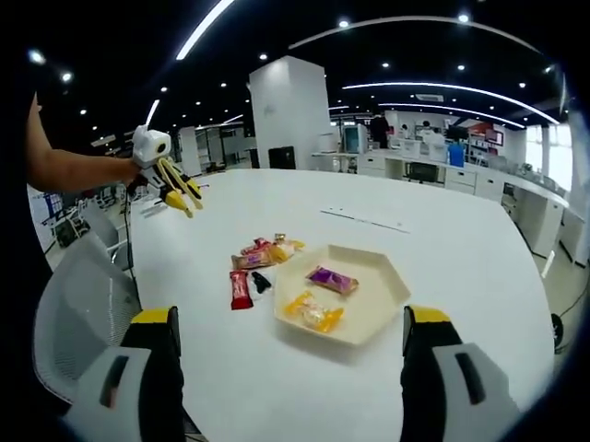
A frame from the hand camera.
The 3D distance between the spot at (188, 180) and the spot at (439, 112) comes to 736.1 cm.
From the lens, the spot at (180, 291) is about 32.7 cm away.
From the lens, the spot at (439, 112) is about 423.9 cm away.
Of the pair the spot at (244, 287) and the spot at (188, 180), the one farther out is the spot at (188, 180).
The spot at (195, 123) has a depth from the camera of 504.7 cm.
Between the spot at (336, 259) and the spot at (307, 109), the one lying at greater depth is the spot at (307, 109).
